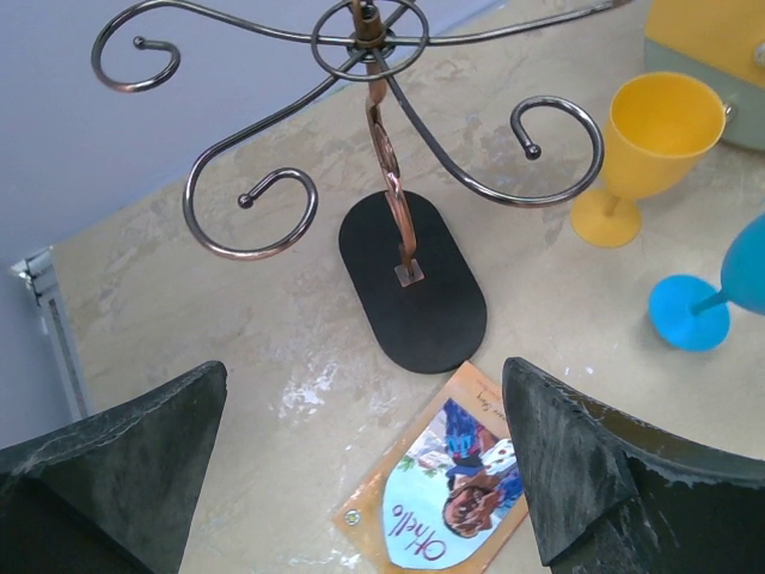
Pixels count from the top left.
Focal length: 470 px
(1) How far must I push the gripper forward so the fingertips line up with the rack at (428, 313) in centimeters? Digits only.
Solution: 22.6
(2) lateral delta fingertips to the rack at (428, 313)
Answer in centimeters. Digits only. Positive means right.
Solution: +5.1
